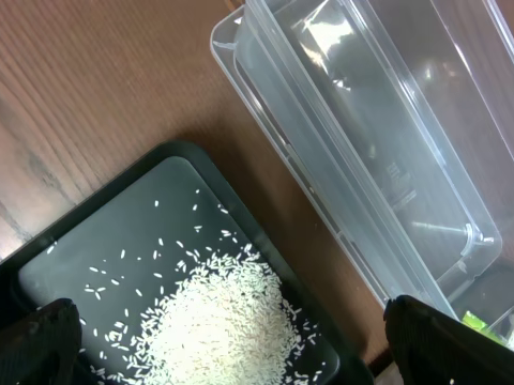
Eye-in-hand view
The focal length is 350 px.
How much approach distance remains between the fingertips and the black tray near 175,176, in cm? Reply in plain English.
The black tray near 175,176 lies ahead of the gripper tips, along the gripper axis, by 18.4 centimeters.
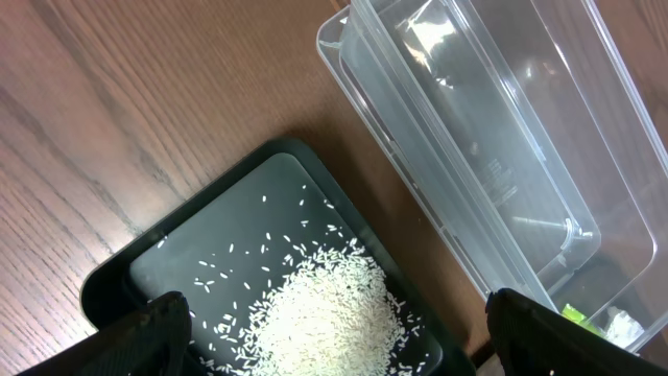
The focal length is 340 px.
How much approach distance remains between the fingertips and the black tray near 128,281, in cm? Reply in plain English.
The black tray near 128,281 lies ahead of the gripper tips, along the gripper axis, by 13.0 centimeters.
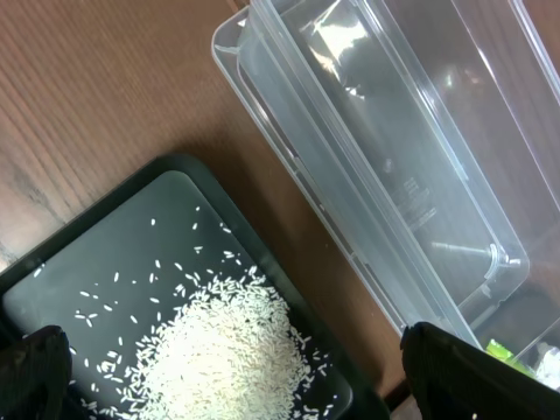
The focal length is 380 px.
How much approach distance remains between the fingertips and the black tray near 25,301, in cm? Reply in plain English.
The black tray near 25,301 lies ahead of the gripper tips, along the gripper axis, by 13.6 centimeters.
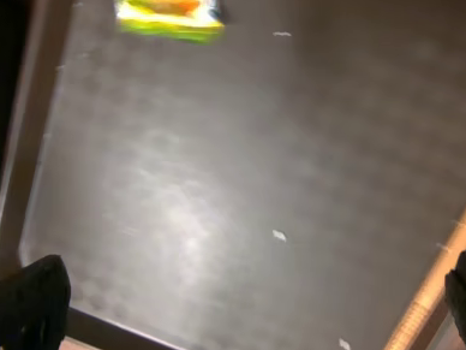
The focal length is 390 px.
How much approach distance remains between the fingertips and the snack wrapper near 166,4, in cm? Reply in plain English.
The snack wrapper near 166,4 lies ahead of the gripper tips, along the gripper axis, by 15.6 centimeters.
